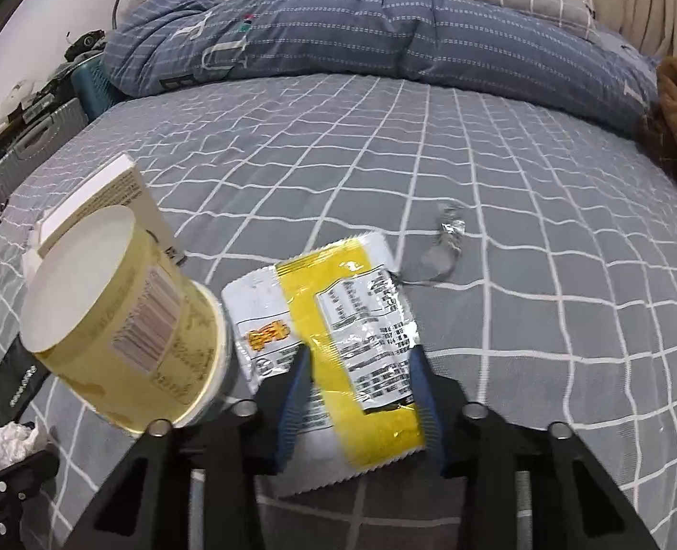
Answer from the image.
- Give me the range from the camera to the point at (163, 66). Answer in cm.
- It's roughly 56.4 cm from the lens.
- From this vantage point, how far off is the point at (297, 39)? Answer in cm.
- It's roughly 45.0 cm from the lens.
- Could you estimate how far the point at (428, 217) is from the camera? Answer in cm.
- The depth is 17.7 cm.
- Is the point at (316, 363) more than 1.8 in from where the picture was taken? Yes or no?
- yes
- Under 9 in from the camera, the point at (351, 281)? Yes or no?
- yes
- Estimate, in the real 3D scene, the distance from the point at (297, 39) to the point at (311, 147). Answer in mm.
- It's about 406 mm.
